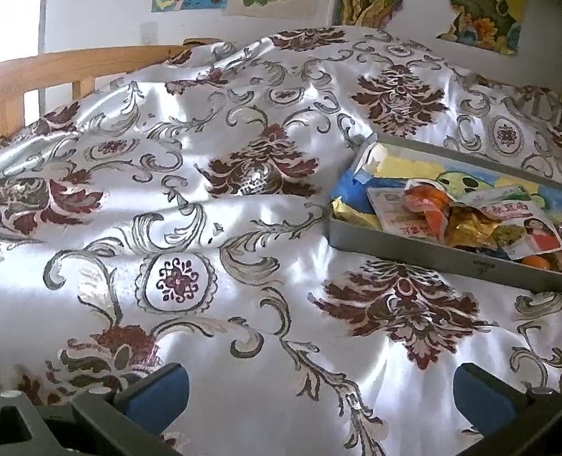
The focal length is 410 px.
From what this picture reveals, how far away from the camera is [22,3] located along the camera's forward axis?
1.161 m

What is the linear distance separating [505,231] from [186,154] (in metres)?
0.420

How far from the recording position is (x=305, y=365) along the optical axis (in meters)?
0.238

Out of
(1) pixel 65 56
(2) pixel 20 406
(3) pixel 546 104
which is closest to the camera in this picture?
(2) pixel 20 406

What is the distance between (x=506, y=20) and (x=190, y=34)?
0.911 metres

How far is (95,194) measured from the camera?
355 mm

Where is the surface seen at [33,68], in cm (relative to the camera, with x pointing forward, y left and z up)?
(49.5, 36.9, 24.3)

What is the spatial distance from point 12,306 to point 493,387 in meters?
0.255

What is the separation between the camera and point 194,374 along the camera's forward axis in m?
0.228

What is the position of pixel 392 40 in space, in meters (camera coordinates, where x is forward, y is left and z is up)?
(0.810, -0.232, 0.418)

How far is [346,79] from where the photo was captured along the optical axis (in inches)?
26.51

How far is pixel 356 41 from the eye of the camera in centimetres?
79.2

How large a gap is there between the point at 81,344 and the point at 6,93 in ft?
1.447

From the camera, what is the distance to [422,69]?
704mm

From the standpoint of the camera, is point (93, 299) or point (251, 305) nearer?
point (93, 299)

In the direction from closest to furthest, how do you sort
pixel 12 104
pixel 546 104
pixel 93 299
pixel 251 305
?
1. pixel 93 299
2. pixel 251 305
3. pixel 12 104
4. pixel 546 104

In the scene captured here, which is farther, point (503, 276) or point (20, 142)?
point (20, 142)

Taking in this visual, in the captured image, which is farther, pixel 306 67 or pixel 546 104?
pixel 546 104

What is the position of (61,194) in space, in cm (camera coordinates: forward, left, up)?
(33.8, 20.1, 3.4)

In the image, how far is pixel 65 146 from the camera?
1.597 ft

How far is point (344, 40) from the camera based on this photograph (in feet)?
2.646

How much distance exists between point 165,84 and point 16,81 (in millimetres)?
249

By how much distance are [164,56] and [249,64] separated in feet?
0.798
